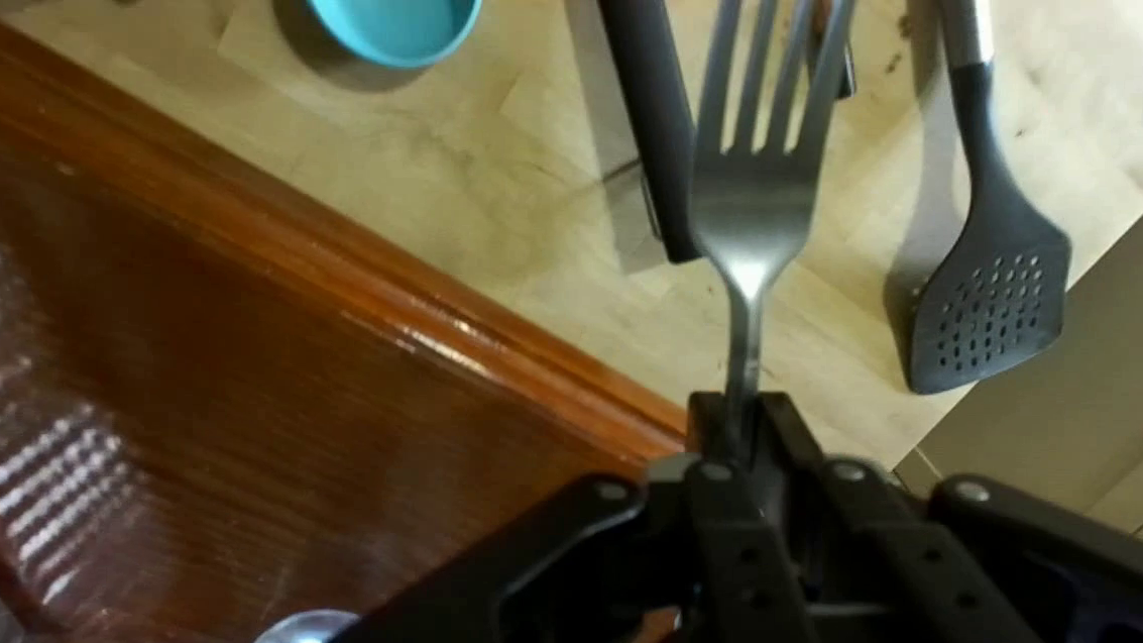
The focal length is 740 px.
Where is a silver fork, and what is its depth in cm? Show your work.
Location: (751, 185)
Opposite edges: (691, 210), (808, 232)
Span in pixels = √((808 − 691)² + (232 − 210)²) = 119 px
Real span ≈ 2.5 cm
Depth = focal length × real span ÷ span in pixels = 740 × 2.5 ÷ 119 = 15.5 cm
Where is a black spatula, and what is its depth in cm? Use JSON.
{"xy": [988, 311], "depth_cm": 41.0}
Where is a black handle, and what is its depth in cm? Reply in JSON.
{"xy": [639, 31], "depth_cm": 32.2}
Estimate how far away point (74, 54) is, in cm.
32.2
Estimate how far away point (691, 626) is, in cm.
9.3
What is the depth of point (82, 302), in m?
0.22
